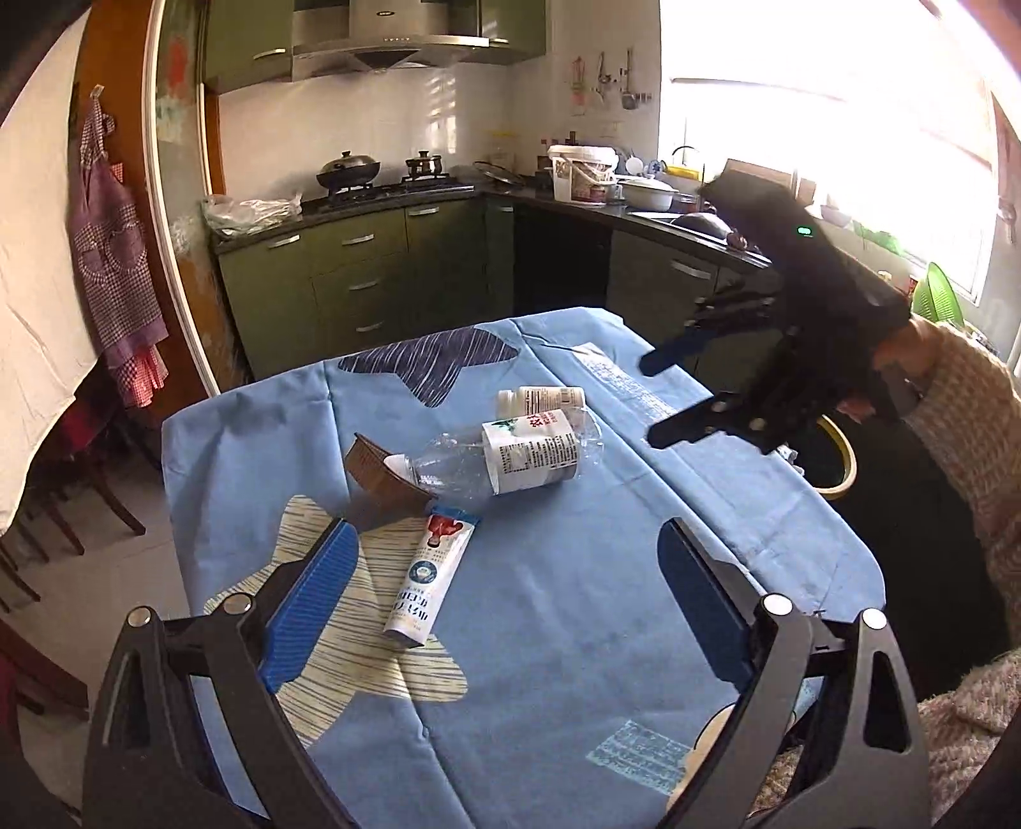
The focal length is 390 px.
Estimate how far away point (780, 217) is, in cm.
12.6
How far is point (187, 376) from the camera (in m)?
0.973
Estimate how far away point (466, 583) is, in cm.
26.8
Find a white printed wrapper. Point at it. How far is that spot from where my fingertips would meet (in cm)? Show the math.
Where the fingertips would meet: at (505, 520), depth: about 13.1 cm
White printed wrapper: at (536, 450), depth: about 30.1 cm
Ahead = object depth - fingertip depth = 30.1 - 13.1 = 17.0 cm
Right of the fingertips: about 2.4 cm
Down from the fingertips: about -1.0 cm
Distance = sqrt(ahead^2 + right^2 + down^2) = sqrt(17.0^2 + 2.4^2 + (-1.0)^2) = 17.2 cm
